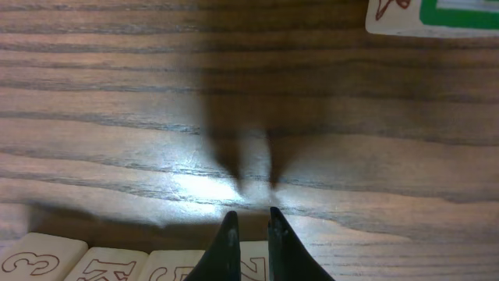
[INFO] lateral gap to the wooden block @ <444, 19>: right 0.047 meters
